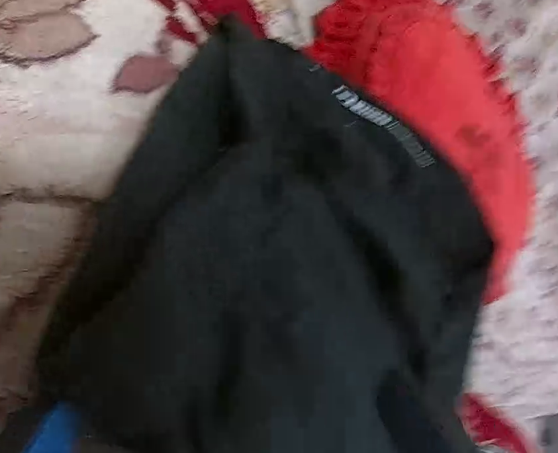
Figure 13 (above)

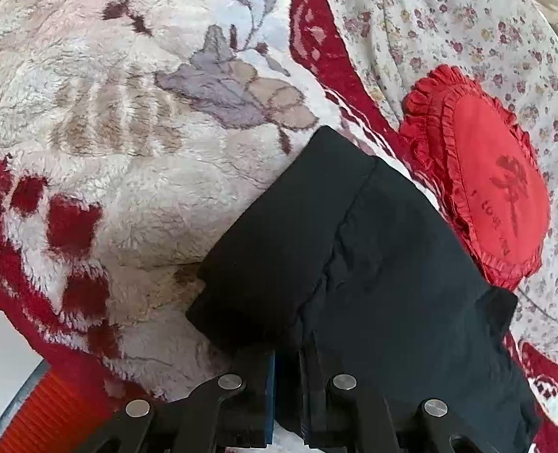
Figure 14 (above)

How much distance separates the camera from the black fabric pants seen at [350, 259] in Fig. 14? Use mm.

140 millimeters

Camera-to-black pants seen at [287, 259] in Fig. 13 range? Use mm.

180 millimeters

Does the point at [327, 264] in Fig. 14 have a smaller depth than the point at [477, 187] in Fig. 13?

yep

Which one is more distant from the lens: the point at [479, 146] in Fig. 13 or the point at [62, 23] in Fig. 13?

the point at [479, 146] in Fig. 13

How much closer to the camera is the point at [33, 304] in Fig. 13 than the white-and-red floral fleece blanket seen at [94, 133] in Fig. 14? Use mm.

21 millimeters

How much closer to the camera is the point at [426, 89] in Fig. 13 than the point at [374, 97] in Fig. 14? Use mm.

77 millimeters

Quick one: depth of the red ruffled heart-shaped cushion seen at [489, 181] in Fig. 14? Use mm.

364 millimeters

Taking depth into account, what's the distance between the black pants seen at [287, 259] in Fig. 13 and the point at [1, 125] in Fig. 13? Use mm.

128 millimeters

